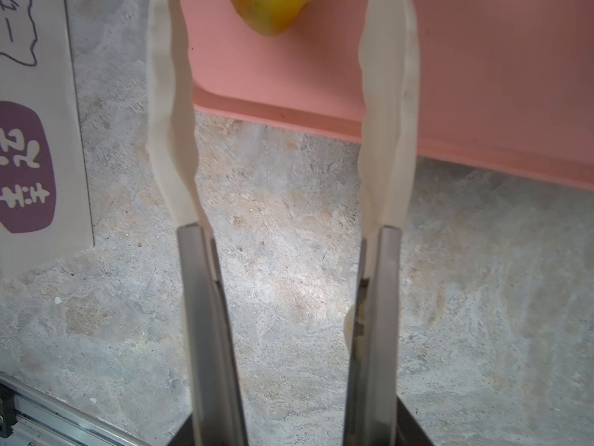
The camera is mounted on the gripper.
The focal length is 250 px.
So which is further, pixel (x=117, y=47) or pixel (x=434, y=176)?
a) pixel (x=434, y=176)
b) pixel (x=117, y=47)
b) pixel (x=117, y=47)
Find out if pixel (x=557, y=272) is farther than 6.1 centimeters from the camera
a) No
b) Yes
b) Yes
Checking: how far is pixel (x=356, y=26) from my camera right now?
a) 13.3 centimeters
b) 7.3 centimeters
a) 13.3 centimeters
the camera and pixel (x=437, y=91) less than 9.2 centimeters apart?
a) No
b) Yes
a) No
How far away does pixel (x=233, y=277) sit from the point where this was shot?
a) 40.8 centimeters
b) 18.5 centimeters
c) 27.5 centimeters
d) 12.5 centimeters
b) 18.5 centimeters
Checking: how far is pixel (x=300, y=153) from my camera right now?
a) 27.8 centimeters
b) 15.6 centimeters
b) 15.6 centimeters
